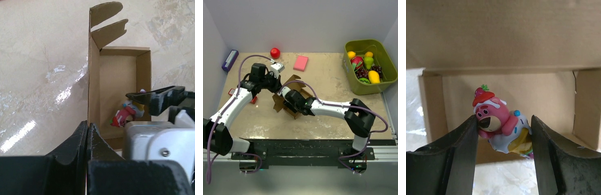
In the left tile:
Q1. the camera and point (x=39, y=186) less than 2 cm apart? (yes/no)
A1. No.

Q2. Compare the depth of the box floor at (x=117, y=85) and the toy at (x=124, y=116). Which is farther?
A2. The more distant is the box floor.

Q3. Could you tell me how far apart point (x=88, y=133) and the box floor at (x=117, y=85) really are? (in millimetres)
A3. approx 223 mm

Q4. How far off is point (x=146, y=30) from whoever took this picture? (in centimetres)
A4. Roughly 37.6 cm from the viewpoint.

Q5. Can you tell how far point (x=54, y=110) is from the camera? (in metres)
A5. I'd estimate 0.315 m.

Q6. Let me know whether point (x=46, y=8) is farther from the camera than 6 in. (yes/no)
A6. Yes.

